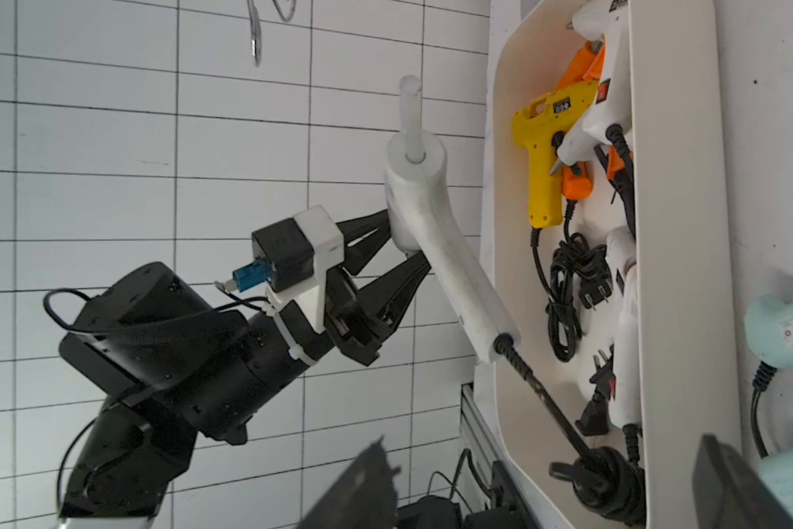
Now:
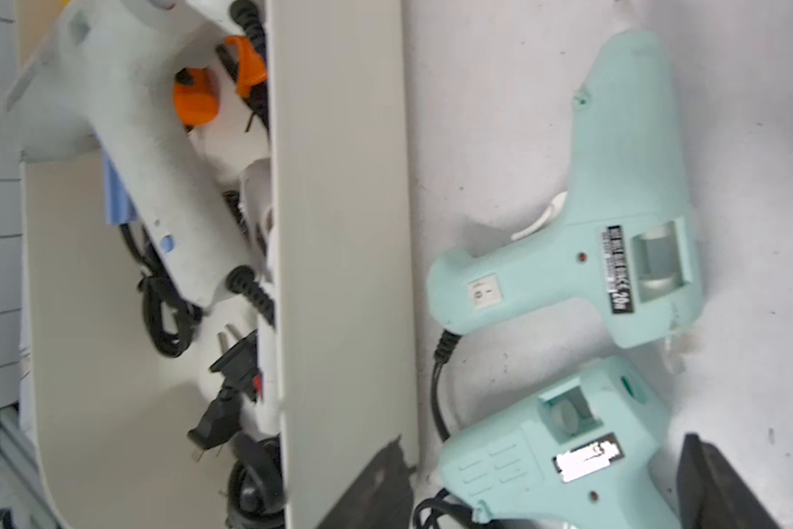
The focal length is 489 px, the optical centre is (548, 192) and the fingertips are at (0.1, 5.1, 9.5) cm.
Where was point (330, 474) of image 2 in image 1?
[673, 457]
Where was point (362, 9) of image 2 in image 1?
[691, 113]
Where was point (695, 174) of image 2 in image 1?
out of view
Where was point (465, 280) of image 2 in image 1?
[777, 320]
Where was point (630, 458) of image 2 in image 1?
out of view
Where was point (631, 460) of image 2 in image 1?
out of view
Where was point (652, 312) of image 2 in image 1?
out of view
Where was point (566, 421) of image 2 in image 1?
out of view
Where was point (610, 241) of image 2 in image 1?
out of view
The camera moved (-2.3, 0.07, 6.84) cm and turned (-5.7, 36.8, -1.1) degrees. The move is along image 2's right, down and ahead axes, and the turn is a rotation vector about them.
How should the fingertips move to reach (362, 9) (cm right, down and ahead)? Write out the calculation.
Same point in image 1: (691, 113)
Lens distortion: small, but non-square pixels can throw off triangulation
Depth ≈ 20.2 cm
Right of the camera ≈ -7.7 cm
Down from the camera ≈ -7.1 cm
Offset = (right, down, depth) - fingertips = (-7.7, -7.1, 20.2) - (0.1, 5.1, 9.5) = (-7.8, -12.2, 10.7) cm
Between the fingers? no
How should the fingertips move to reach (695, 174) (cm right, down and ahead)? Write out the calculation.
Same point in image 1: out of view, so can't triangulate
Depth ≈ 17.5 cm
Right of the camera = (x - centre x) · depth / focal length = (695 - 548) · 17.5 / 489 = 5.3 cm
Down from the camera = (y - centre y) · depth / focal length = (174 - 192) · 17.5 / 489 = -0.6 cm
Offset = (right, down, depth) - fingertips = (5.3, -0.6, 17.5) - (0.1, 5.1, 9.5) = (5.2, -5.7, 8.0) cm
Between the fingers? no
